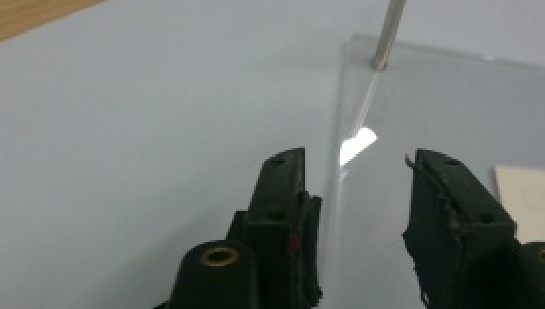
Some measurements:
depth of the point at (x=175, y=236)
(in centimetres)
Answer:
Approximately 16.2 centimetres.
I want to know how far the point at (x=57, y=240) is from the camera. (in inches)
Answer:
About 6.4 inches.
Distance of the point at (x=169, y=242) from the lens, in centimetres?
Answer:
Close to 16.1 centimetres.
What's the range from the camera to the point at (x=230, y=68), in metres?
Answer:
It's roughly 0.207 metres from the lens.
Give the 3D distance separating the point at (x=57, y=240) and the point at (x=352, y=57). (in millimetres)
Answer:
It comes to 147 millimetres.
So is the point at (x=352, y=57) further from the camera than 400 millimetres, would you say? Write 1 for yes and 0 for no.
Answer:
0
